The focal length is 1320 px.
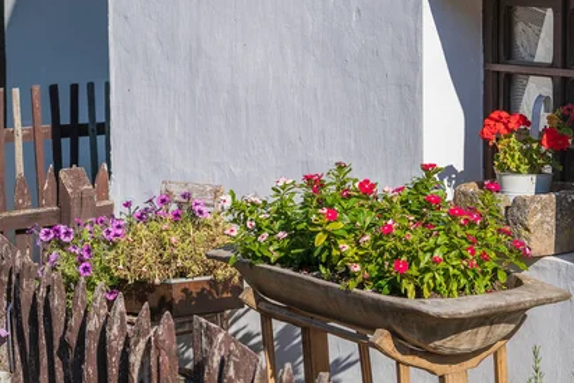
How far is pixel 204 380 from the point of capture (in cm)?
358

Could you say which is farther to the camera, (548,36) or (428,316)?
(548,36)

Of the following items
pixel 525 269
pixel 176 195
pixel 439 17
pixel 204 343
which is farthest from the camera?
pixel 176 195

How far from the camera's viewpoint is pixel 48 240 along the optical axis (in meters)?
5.82

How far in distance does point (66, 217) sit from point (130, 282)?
5.77 feet

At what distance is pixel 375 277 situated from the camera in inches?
162

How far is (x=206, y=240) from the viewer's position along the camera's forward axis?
5.65 meters

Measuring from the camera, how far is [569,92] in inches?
190

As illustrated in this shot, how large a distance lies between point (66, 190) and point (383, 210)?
3148mm

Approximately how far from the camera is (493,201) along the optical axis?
14.2 feet

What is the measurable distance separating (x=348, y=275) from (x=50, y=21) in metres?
4.97

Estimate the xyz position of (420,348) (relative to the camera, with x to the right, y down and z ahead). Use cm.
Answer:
(40, 48, 402)

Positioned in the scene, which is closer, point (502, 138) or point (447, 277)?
point (447, 277)

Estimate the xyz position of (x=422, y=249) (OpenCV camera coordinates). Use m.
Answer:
(0.41, 0.18, 3.99)

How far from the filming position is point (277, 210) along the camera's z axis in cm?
455

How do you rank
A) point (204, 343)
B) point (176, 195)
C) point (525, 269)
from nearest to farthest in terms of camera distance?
1. point (204, 343)
2. point (525, 269)
3. point (176, 195)

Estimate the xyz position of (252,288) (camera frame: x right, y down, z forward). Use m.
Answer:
(-0.12, 0.35, 4.74)

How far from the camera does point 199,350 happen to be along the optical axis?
3622mm

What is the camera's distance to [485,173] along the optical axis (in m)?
5.14

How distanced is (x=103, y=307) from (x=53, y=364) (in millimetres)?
405

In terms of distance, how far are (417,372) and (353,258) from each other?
1.18 metres

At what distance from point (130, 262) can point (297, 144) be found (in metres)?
0.86
